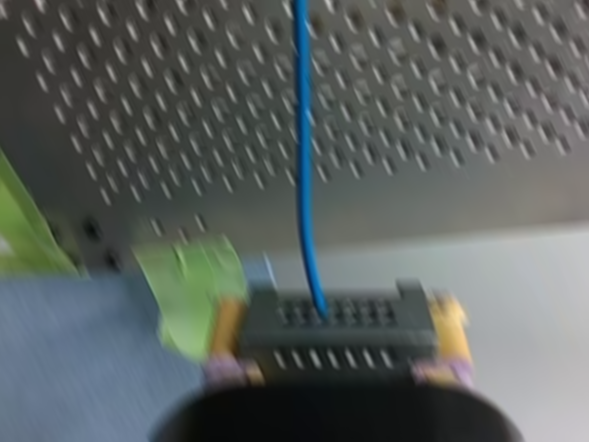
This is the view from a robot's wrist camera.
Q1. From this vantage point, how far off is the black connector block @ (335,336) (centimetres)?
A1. 10.8 cm

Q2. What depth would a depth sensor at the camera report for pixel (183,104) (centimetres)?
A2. 31.3 cm

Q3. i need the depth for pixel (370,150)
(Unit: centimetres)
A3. 33.0 cm

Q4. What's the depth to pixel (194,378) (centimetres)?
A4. 50.5 cm

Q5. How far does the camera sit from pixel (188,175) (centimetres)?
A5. 34.6 cm

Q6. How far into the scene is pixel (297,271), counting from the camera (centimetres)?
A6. 40.6 cm

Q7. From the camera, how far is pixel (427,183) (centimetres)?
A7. 33.8 cm

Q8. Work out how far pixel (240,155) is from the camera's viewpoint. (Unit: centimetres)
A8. 33.4 cm

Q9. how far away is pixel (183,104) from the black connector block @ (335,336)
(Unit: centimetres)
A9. 23.3 cm

